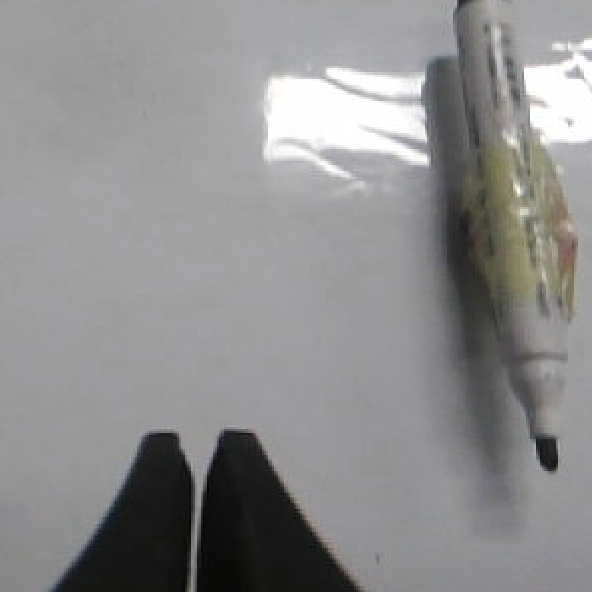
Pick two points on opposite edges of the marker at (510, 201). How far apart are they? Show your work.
Real size ≈ 10.9 cm
Endpoints: (455, 8), (563, 388)
Size in pixels = √((563 - 455)² + (388 - 8)²) = 395 px
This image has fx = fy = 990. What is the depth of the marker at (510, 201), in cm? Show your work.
Distance from the camera = focal length · real size / size in pixels = 990 · 10.9 / 395 = 27.3 cm
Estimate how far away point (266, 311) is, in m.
0.269
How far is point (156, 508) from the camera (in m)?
0.093
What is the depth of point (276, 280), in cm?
27.2
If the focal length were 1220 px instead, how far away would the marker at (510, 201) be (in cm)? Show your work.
Distance from the camera = focal length · real size / size in pixels = 1220 · 10.9 / 395 = 33.7 cm
